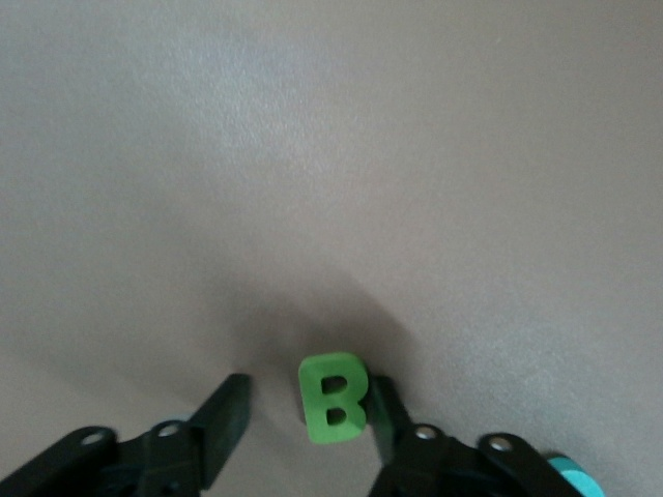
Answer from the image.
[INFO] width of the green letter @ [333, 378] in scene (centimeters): 2.3
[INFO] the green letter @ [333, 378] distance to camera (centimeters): 14.9
